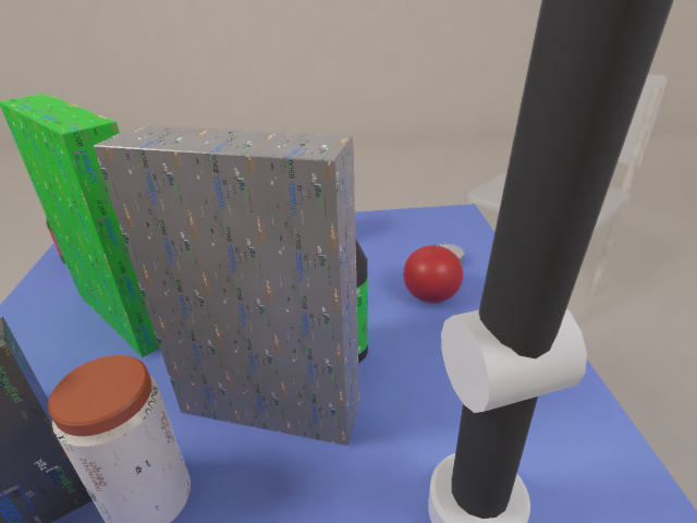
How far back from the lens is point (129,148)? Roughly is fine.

35 centimetres

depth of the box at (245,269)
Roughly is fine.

38 centimetres

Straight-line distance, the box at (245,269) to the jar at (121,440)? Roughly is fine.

15 centimetres

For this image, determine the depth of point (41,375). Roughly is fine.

57 centimetres

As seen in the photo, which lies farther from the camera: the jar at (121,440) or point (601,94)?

The jar at (121,440)

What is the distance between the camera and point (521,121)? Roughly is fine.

22 centimetres

